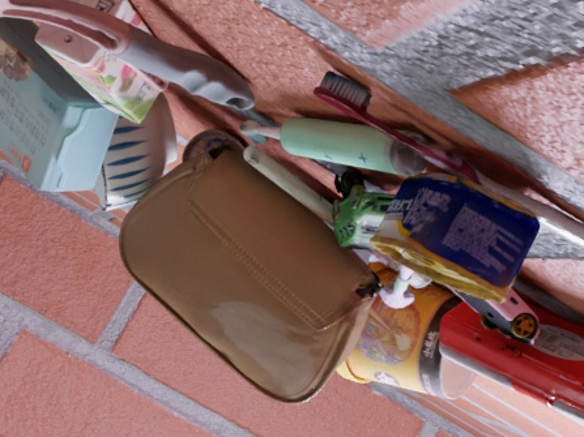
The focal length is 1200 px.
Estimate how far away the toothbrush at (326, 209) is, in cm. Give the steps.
Edge pixels: (242, 151), (420, 288)
Real size parallel to the image plane ≈ 16.9 cm
Apparent size = √((420 − 242)² + (288 − 151)²) = 225 px
Distance = focal length × real size ÷ apparent size = 1200 × 16.9 ÷ 225 = 90.1 cm
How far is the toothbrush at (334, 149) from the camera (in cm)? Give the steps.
Edge pixels: (241, 127), (426, 160)
Real size parallel to the image plane ≈ 12.1 cm
Apparent size = √((426 − 241)² + (160 − 127)²) = 188 px
Distance = focal length × real size ÷ apparent size = 1200 × 12.1 ÷ 188 = 77.2 cm
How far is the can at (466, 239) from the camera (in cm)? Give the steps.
Edge pixels: (390, 202), (522, 265)
Real size parallel to the image plane ≈ 8.6 cm
Apparent size = √((522 − 390)² + (265 − 202)²) = 146 px
Distance = focal length × real size ÷ apparent size = 1200 × 8.6 ÷ 146 = 70.7 cm
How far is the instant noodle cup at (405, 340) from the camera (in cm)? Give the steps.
Edge pixels: (336, 372), (473, 372)
Real size parallel to the image plane ≈ 13.0 cm
Apparent size = 473 − 336 = 137 px
Distance = focal length × real size ÷ apparent size = 1200 × 13.0 ÷ 137 = 113.9 cm
